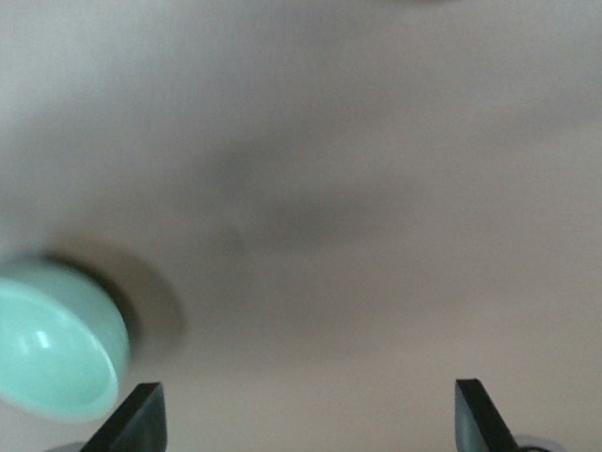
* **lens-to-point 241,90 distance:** 0.285 meters.
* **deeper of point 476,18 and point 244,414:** Point 244,414.
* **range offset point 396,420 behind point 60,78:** 0.092 meters.
